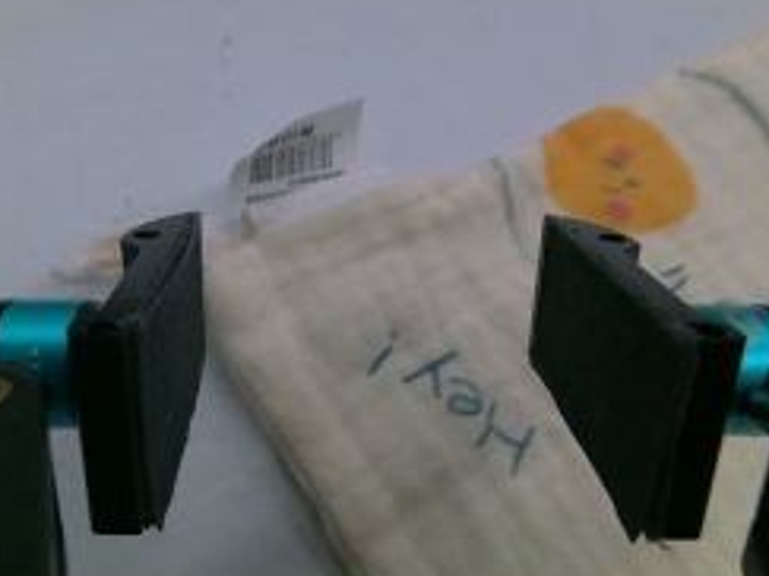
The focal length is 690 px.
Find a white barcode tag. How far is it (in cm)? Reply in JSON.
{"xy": [305, 156], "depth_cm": 15.1}
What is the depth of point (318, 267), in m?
0.139
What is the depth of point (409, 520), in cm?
11.5
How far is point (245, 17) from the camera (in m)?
0.174
